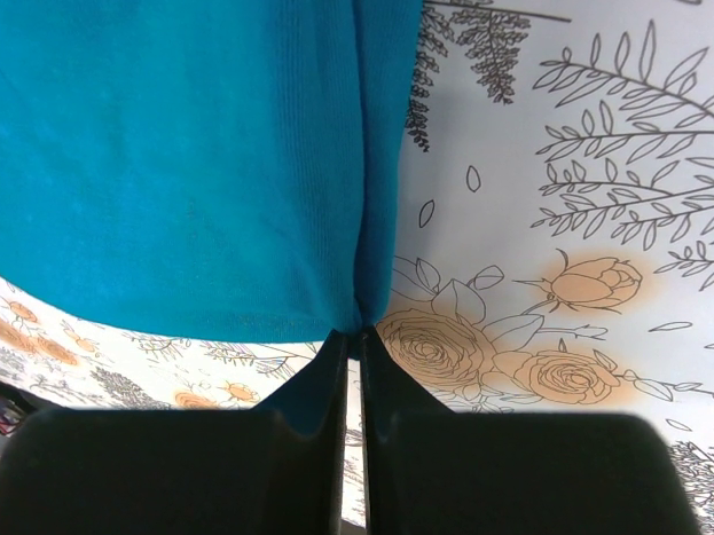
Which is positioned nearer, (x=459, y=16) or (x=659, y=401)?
(x=459, y=16)

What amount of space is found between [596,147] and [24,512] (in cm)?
9.5

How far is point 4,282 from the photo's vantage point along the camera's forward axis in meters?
0.231

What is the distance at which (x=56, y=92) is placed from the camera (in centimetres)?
11.4

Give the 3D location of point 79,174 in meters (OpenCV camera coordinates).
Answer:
(-0.081, -0.027, 0.132)

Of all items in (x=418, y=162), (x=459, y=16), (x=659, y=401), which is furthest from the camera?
(x=659, y=401)

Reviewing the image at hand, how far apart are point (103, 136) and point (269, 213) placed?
50 millimetres

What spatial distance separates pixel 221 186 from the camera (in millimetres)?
116

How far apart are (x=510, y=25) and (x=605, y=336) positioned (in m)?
0.081

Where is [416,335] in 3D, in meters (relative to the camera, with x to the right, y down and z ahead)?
(0.019, 0.021, 0.143)

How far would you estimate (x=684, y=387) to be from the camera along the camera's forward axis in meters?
0.119

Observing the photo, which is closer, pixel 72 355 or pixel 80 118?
pixel 80 118

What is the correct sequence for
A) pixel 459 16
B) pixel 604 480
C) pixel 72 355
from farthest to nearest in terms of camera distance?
1. pixel 72 355
2. pixel 459 16
3. pixel 604 480

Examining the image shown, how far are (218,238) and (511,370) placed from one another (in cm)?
9.7

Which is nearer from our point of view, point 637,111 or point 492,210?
point 637,111

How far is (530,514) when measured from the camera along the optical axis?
0.029 metres

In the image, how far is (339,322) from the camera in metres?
0.129

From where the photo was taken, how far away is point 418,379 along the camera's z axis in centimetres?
16.0

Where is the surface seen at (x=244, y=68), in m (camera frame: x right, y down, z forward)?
(-0.022, -0.040, 0.090)

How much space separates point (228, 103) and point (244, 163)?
0.047 ft

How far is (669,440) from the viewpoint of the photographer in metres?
0.136

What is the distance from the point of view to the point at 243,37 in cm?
8.5

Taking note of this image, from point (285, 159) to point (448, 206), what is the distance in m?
0.039
